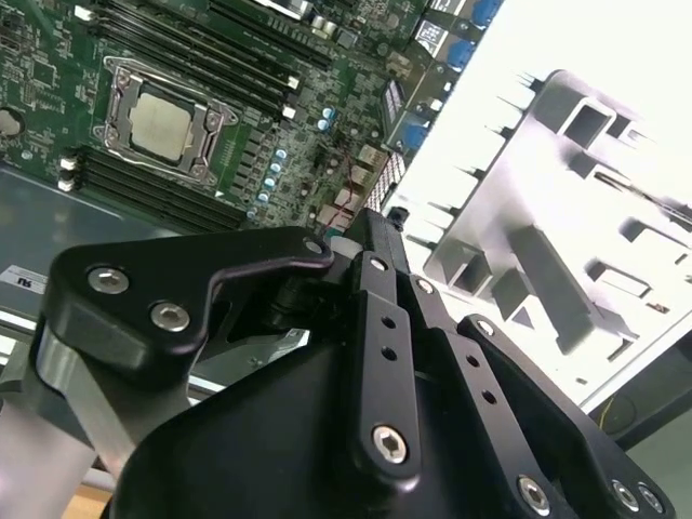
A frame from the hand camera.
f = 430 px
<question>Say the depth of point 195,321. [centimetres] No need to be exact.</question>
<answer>That's 7 centimetres.</answer>
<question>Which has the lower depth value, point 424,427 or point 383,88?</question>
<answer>Point 424,427, by the look of it.</answer>
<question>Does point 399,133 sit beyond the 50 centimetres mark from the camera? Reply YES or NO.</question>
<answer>NO</answer>
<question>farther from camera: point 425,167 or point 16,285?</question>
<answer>Point 16,285, I'd say.</answer>
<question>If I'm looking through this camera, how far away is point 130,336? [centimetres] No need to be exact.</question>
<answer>I'd estimate 7 centimetres.</answer>
